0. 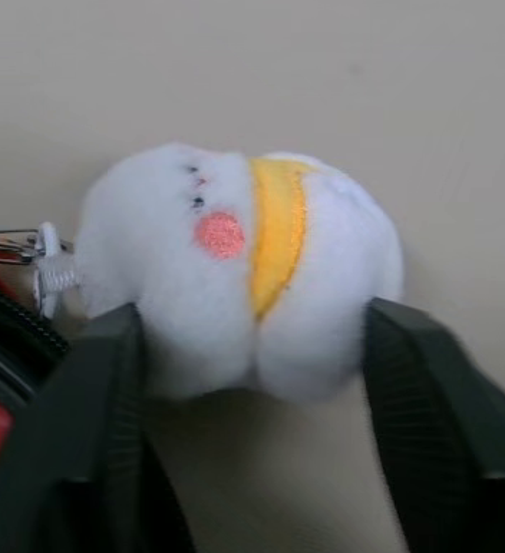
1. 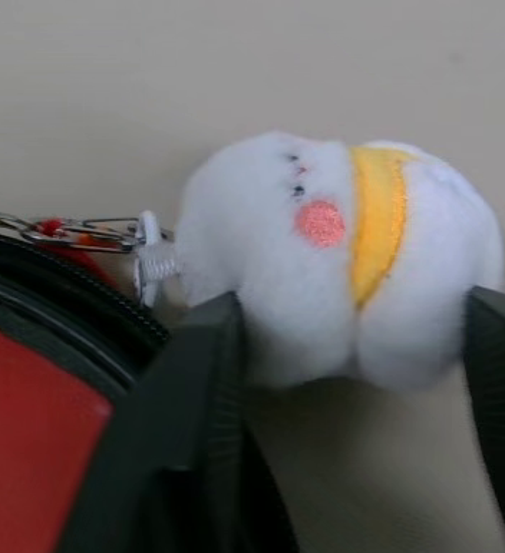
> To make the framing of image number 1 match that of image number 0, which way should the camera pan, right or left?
Right.
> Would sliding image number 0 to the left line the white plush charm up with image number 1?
No.
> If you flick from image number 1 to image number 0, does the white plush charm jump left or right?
Left.
